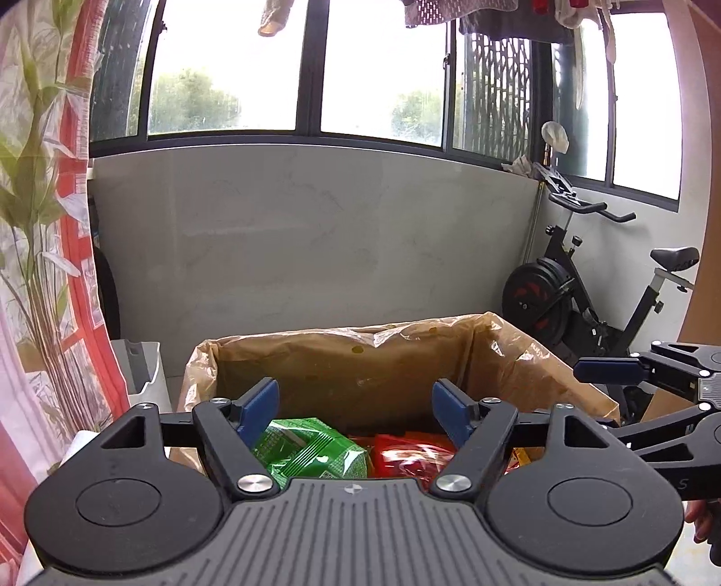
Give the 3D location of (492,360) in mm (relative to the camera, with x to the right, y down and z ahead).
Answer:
(142, 58, 321)

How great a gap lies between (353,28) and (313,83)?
37.4 centimetres

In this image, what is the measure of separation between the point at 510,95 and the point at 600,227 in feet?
3.35

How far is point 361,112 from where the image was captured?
1.39 m

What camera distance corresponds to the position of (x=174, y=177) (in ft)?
3.55

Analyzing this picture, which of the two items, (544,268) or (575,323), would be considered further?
(544,268)

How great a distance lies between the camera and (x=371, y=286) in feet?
5.12

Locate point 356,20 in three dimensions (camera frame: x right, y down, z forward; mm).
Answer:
(13, -1357, 1186)

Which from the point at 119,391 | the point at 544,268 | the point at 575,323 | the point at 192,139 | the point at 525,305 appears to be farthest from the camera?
the point at 525,305

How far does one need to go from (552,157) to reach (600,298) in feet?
3.00

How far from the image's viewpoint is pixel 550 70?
1514mm

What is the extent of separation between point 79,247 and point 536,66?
98.05 inches

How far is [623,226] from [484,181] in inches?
30.56

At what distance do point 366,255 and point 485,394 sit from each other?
1.21 meters

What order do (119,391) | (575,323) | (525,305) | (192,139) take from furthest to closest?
(525,305)
(575,323)
(192,139)
(119,391)

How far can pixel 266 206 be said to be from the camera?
126.1 centimetres

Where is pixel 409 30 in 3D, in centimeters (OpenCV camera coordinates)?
(28.5, -139.7, 127.9)

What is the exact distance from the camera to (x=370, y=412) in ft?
1.07

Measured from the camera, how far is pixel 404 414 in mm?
344

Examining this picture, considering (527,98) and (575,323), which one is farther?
(527,98)

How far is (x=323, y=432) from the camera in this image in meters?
0.23

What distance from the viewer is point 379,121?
1.44 metres

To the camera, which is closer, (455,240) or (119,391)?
(119,391)
